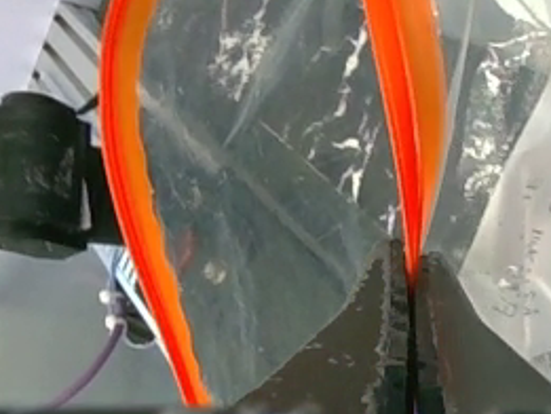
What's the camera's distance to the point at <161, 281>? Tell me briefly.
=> The point at <161, 281> sits 19.0 centimetres from the camera.
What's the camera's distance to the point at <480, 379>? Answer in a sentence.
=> The distance between the lens and the point at <480, 379> is 8.7 centimetres.
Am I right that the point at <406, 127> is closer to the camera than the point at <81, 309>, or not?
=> Yes
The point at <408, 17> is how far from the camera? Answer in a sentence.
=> The point at <408, 17> has a depth from the camera of 12.3 centimetres.
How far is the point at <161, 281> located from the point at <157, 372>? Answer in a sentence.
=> From the point at <161, 281> to the point at <157, 372> it is 40.5 centimetres.
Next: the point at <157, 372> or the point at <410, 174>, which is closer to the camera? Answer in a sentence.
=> Comparing the point at <157, 372> and the point at <410, 174>, the smaller distance from the camera belongs to the point at <410, 174>.
